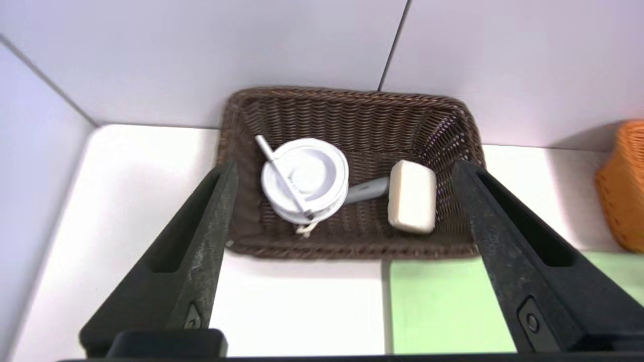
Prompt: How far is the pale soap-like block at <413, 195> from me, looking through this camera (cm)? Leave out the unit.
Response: 40.4

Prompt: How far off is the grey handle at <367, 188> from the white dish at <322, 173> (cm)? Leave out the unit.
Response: 6.5

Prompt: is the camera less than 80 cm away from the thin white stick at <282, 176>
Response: Yes.

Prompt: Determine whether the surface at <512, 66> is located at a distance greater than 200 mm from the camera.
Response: Yes.

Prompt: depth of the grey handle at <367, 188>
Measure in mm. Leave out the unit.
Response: 433

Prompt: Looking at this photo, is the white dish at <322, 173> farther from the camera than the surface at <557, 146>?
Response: No.

